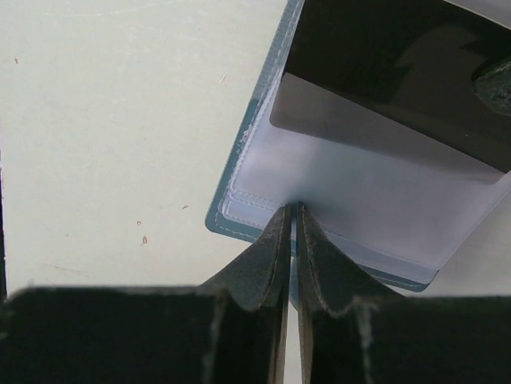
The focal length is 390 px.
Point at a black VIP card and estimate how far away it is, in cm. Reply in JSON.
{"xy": [392, 47], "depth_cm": 11.7}
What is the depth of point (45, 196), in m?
0.148
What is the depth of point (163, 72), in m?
0.127
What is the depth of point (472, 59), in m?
0.115
